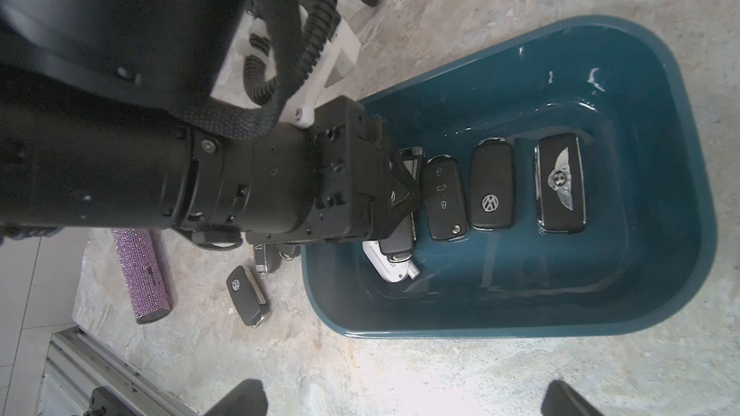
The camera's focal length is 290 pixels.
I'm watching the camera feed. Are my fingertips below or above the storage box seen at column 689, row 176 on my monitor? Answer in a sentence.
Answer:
In the image, the fingertips are below the storage box seen at column 689, row 176.
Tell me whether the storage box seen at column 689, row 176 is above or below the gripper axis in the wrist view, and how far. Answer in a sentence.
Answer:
Measured in the wrist cam image, the storage box seen at column 689, row 176's vertical distance from the end effector's aim line is 4.5 cm up.
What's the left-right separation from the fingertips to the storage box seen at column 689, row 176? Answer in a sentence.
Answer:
Taken left-right from the claw, the storage box seen at column 689, row 176 is located 13.4 cm right.
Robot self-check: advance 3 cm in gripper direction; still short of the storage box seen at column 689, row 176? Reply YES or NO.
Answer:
YES
